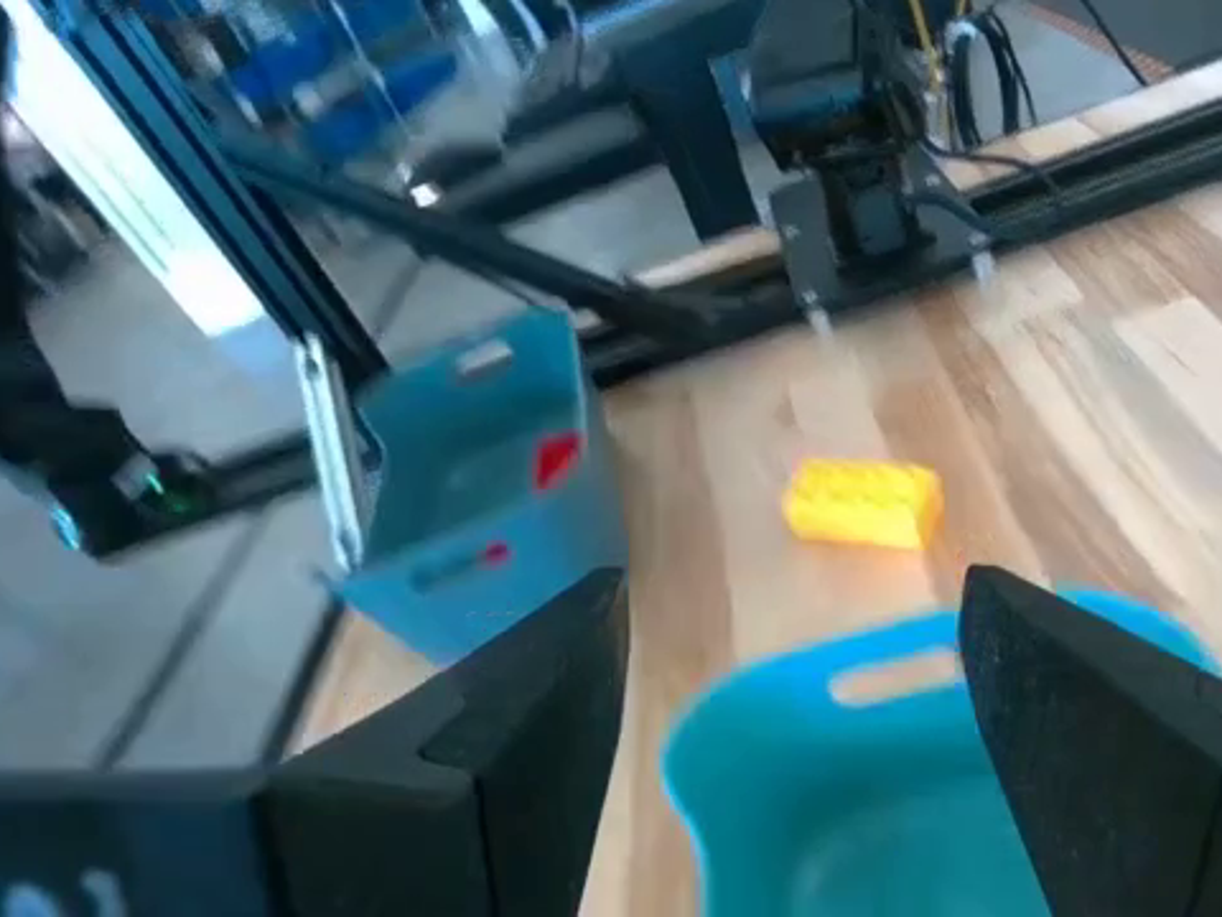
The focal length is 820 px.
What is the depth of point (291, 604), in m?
2.10
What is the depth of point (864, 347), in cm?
49.7
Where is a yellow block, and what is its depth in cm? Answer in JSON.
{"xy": [854, 500], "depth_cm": 36.8}
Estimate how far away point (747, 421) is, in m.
0.48
